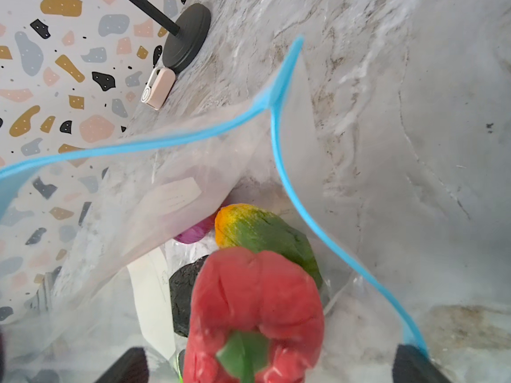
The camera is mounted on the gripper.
Measured along the approach axis, the fingertips are short of the red pepper by 1 in.
